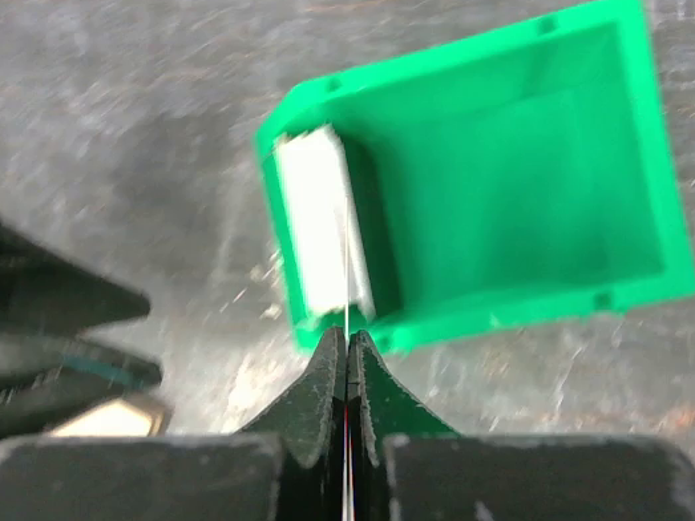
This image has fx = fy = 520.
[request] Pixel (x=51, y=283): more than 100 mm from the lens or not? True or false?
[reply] True
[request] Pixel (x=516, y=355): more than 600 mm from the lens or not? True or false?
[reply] False
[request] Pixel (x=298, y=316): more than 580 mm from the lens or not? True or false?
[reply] False
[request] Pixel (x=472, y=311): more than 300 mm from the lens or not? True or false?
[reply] False
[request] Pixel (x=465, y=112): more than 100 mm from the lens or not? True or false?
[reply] True
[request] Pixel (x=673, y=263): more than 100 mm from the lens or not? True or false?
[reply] True
